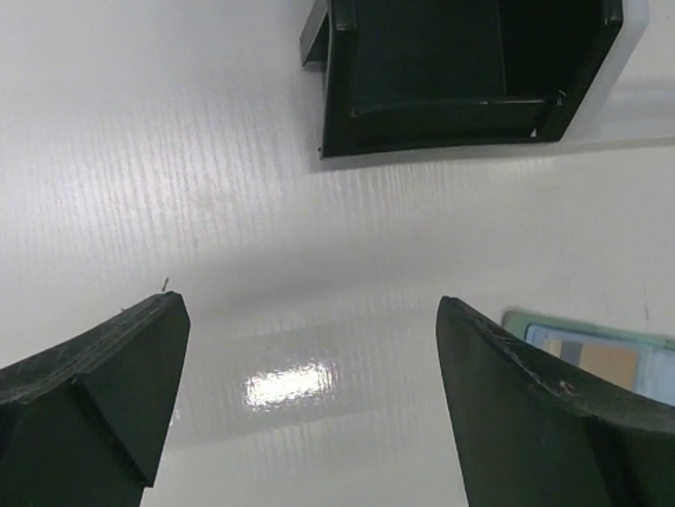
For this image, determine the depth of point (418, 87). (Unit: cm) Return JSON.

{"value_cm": 27.6}

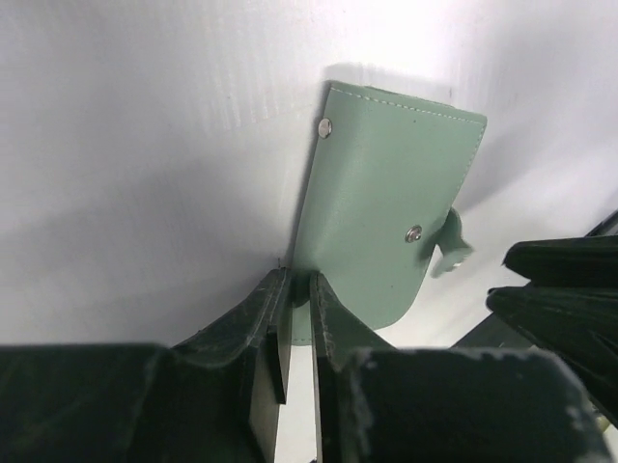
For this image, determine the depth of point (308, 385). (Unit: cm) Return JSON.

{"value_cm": 20.0}

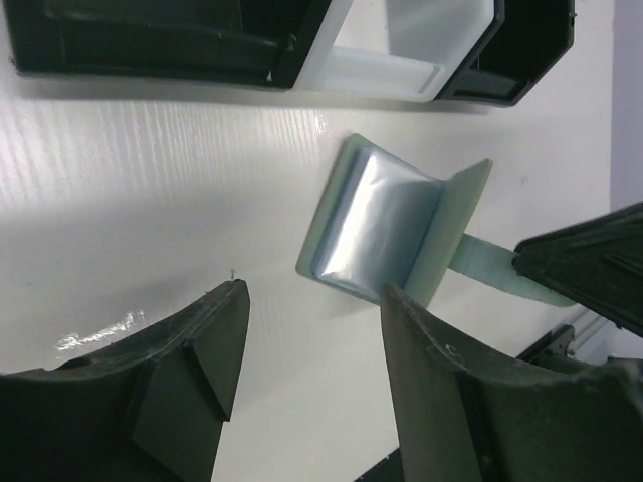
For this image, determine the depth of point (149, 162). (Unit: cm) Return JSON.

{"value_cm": 19.7}

